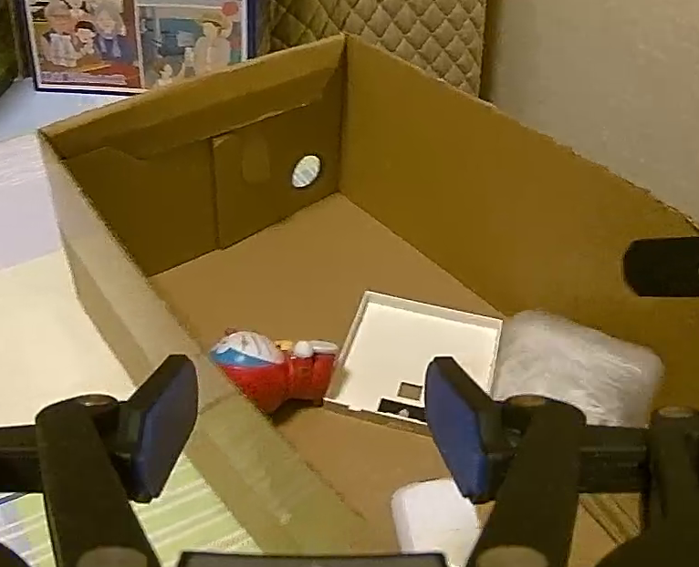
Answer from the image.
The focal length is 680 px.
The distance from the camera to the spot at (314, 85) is 17in.
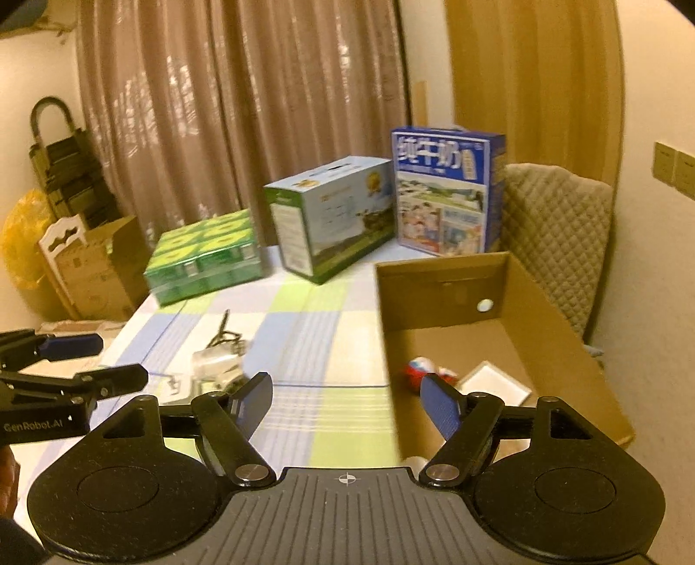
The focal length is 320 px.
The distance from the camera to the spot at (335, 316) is 23in.
